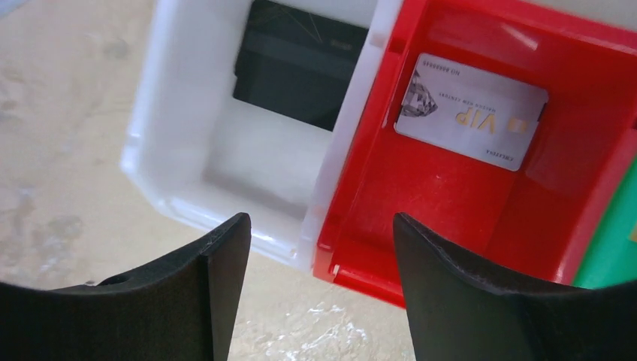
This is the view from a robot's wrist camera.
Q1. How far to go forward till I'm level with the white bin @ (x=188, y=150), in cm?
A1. Roughly 7.6 centimetres.

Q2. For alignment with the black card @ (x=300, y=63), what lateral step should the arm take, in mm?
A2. Left: 15 millimetres.

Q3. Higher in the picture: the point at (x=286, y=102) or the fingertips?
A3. The point at (x=286, y=102).

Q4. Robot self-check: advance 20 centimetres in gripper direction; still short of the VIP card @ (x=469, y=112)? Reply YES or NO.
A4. NO.

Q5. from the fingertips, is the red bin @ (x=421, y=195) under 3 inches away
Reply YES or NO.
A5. NO.

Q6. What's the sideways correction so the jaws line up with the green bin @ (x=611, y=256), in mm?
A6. Right: 135 millimetres.

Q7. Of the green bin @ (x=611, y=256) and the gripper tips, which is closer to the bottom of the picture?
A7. The green bin @ (x=611, y=256).

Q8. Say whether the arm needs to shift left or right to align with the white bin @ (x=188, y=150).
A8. Left.

